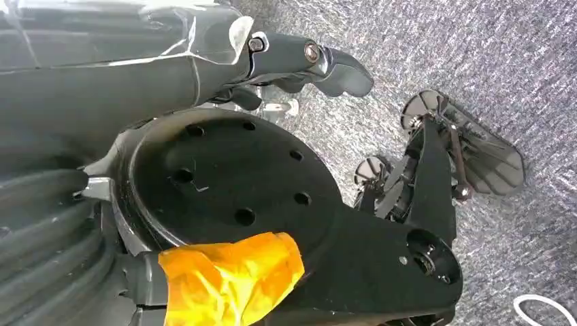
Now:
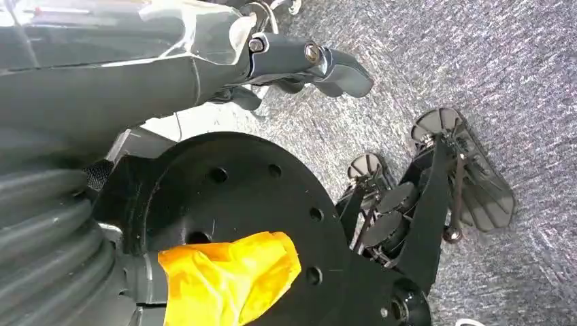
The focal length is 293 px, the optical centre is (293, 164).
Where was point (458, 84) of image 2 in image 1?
[428, 67]
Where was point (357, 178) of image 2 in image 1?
[364, 182]
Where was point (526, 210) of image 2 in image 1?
[535, 161]
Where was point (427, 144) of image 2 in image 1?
[417, 126]
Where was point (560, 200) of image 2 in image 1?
[564, 140]
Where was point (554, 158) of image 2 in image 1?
[541, 103]
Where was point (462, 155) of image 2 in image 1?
[453, 126]
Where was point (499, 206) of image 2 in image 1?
[507, 164]
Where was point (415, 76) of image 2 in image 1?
[388, 73]
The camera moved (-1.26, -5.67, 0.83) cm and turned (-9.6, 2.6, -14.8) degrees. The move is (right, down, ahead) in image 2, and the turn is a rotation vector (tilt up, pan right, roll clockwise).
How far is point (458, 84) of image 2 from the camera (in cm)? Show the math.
Same point in image 1: (428, 67)
Lens distortion: small
Corrected for the turn = (428, 67) rotated by (9.6, -2.6, 14.8) degrees = (447, 51)
Parallax in y = 51 - 84 = -33 px
Pixels from centre = 51 - 164 = -113 px
Depth = (focal length * move down - pixels from centre * move ahead) / parallax = (293 * (-5.67) - (-113) * 0.83) / (-33) = (-1661.31 - (-93.79)) / (-33) = -1567.52 / (-33) = 47.5 cm
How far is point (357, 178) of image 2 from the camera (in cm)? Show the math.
Same point in image 1: (364, 182)
Lens distortion: small
Corrected for the turn = (364, 182) rotated by (9.6, -2.6, 14.8) degrees = (350, 149)
Parallax in y = 149 - 178 = -29 px
Pixels from centre = 149 - 164 = -15 px
Depth = (focal length * move down - pixels from centre * move ahead) / parallax = (293 * (-5.67) - (-15) * 0.83) / (-29) = (-1661.31 - (-12.45)) / (-29) = -1648.86 / (-29) = 56.9 cm
